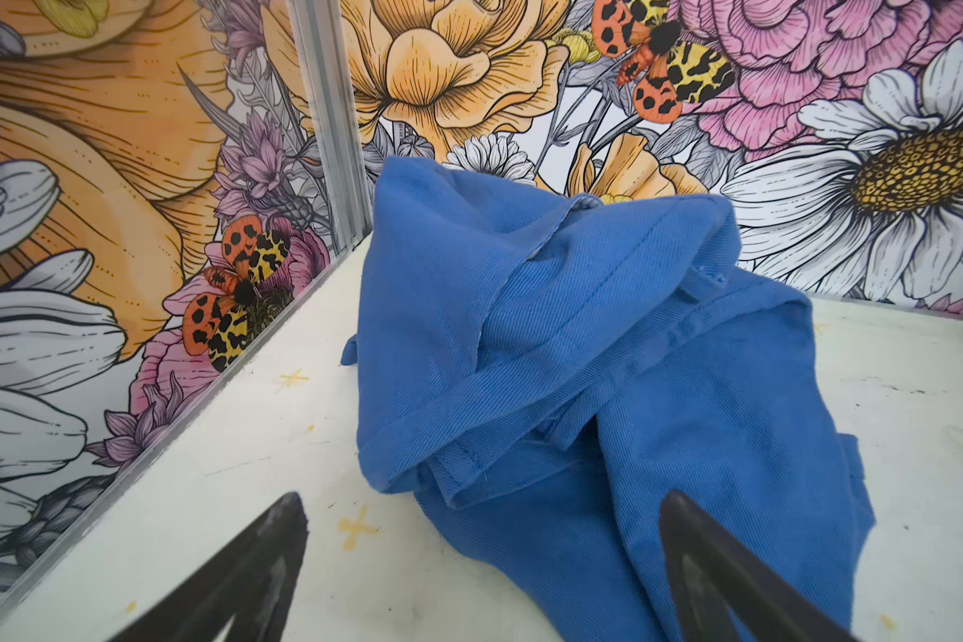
### How far is the cloth at pixel 663,395 from my fingertips? Round it.
14 centimetres

